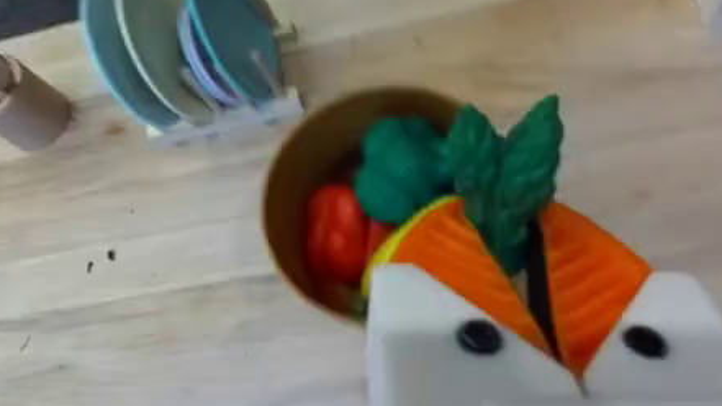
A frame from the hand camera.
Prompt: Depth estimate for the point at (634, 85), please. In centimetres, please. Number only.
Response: 41.8

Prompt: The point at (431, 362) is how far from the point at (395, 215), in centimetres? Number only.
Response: 22.0

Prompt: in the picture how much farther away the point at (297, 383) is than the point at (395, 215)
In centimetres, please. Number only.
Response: 6.4

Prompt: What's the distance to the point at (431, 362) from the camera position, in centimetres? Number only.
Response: 11.1

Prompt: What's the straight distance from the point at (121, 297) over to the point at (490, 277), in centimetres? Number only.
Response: 37.1

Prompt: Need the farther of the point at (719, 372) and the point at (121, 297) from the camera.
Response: point at (121, 297)

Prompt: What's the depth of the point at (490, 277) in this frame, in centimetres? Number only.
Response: 13.8

